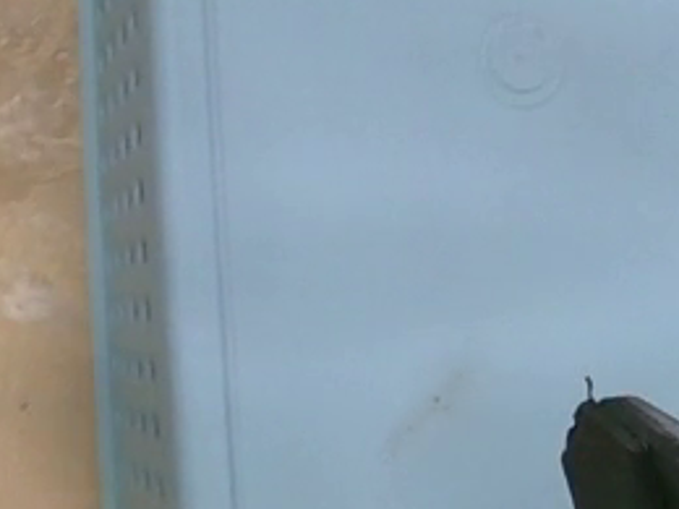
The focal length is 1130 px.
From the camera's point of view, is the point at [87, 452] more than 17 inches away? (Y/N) N.
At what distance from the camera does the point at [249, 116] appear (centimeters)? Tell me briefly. The point at [249, 116] sits 27.0 centimeters from the camera.
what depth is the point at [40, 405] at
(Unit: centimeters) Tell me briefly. Looking through the camera, the point at [40, 405] is about 33.2 centimeters away.
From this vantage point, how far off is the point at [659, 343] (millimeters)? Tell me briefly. The point at [659, 343] has a depth from the camera of 302 millimeters.
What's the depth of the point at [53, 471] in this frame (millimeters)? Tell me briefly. Measured from the camera, the point at [53, 471] is 332 millimeters away.
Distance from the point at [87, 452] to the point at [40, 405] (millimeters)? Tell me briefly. Measured point to point, the point at [40, 405] and the point at [87, 452] are 20 millimeters apart.
